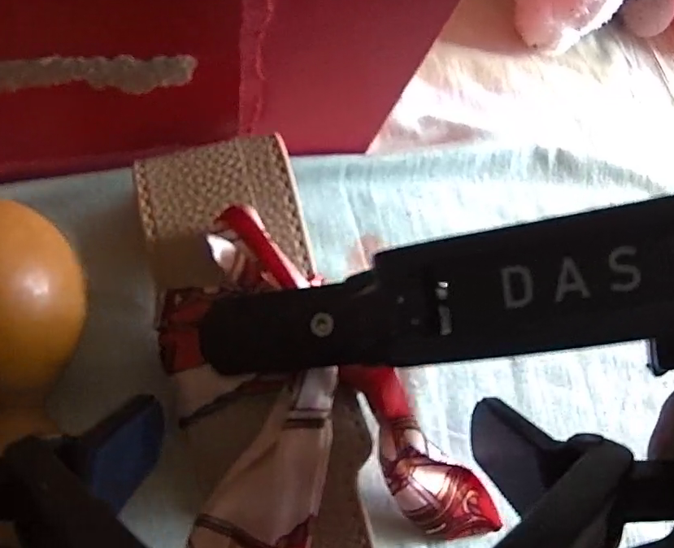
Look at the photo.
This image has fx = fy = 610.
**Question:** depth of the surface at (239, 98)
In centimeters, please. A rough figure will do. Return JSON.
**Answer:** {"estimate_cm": 17}

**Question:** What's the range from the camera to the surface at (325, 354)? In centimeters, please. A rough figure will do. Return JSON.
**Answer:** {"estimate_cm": 12}

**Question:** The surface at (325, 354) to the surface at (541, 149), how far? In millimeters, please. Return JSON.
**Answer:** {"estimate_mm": 169}

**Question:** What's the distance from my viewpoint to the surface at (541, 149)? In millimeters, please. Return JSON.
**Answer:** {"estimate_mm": 245}

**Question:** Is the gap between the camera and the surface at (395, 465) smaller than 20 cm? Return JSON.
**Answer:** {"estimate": true}

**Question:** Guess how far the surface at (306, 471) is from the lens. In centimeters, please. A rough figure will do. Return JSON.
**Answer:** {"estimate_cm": 12}

